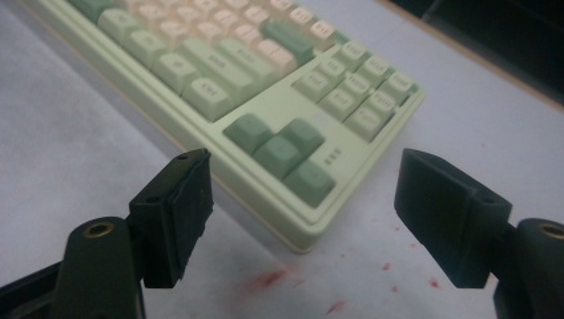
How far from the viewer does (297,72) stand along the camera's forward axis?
180 millimetres

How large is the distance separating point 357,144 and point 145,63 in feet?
0.397

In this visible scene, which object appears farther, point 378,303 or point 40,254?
point 378,303

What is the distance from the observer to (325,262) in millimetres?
137

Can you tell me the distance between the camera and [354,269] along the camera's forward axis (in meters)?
0.140

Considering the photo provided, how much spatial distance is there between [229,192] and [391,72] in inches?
5.57

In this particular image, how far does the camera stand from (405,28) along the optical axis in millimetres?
351

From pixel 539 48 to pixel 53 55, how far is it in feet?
5.513

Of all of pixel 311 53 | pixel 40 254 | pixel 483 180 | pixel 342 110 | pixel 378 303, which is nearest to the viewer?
pixel 40 254

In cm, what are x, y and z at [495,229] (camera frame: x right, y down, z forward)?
(5.2, 1.7, 6.8)

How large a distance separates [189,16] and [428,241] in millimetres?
176

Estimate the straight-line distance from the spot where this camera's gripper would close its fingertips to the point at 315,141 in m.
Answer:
0.039

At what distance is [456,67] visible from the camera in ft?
1.069

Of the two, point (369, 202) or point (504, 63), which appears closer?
point (369, 202)

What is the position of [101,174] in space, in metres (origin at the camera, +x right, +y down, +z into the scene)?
(-0.081, 0.007, 0.131)

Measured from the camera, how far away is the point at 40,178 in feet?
0.402

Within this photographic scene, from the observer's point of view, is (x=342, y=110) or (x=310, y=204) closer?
(x=310, y=204)

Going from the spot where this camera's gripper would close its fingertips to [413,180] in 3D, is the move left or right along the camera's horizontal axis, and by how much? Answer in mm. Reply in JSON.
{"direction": "right", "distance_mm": 33}

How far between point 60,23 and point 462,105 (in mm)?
322

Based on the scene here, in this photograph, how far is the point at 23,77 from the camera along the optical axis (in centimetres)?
15.0

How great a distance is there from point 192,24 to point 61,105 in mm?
85

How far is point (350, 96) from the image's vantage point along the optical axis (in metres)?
0.169

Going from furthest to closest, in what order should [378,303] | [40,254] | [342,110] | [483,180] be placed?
[483,180]
[342,110]
[378,303]
[40,254]

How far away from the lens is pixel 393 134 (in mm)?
171

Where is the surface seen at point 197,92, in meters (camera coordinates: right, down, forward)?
(-0.040, -0.033, 0.142)

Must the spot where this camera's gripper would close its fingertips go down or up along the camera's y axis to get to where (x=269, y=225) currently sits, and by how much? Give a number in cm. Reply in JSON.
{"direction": "down", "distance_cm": 2.7}

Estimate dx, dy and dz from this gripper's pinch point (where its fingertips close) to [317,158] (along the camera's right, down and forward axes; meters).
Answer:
(0.010, -0.004, 0.034)
